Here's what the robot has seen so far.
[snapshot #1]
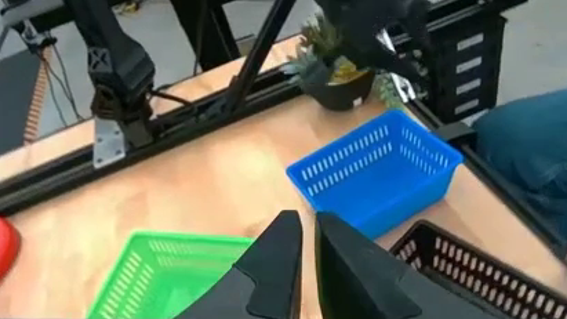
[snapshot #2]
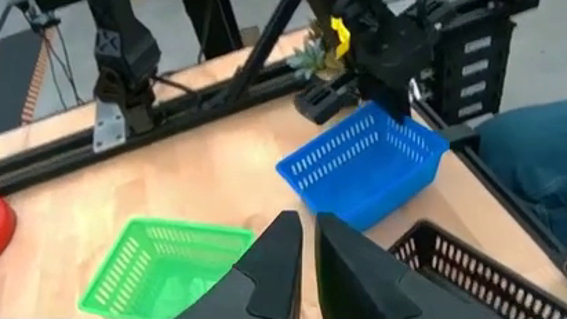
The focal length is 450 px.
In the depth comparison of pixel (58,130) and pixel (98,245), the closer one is pixel (98,245).
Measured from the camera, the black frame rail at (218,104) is 26.5 inches away.
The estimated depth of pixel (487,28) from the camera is 28.0 inches.
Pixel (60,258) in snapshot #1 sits 22.2 inches from the camera.
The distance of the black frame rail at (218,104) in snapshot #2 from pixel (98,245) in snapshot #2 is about 10.4 inches.
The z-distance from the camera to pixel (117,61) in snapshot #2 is 22.9 inches.
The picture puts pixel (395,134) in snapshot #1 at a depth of 21.1 inches.
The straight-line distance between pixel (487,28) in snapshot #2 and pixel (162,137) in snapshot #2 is 21.0 inches.
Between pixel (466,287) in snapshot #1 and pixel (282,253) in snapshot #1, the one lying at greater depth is pixel (466,287) in snapshot #1.
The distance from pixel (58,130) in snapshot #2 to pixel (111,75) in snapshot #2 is 8.1 inches.
